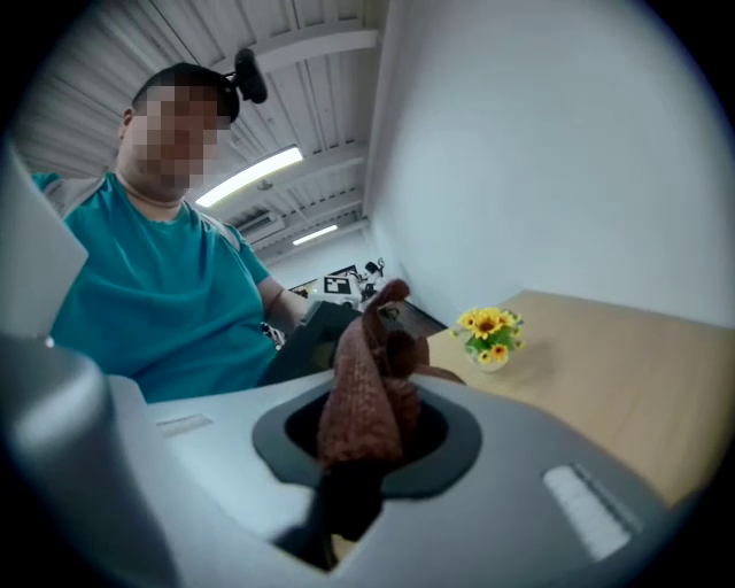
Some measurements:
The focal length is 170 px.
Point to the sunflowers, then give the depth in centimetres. column 490, row 332, 35.1 cm
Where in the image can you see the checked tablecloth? Can't see any checked tablecloth.
